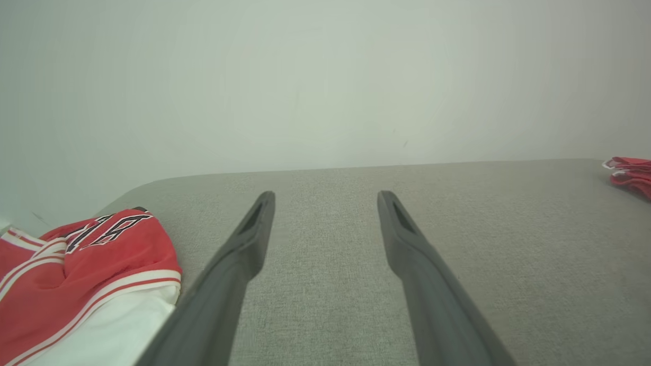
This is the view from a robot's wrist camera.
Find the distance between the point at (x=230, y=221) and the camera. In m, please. about 0.341 m
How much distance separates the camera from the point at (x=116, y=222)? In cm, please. about 27.8 cm
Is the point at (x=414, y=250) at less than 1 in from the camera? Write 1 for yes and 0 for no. 0
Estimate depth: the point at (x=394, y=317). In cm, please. about 21.8 cm
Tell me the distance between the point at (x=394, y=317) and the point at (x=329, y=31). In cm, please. about 57.1 cm
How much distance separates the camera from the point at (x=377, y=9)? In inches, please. about 21.8 in
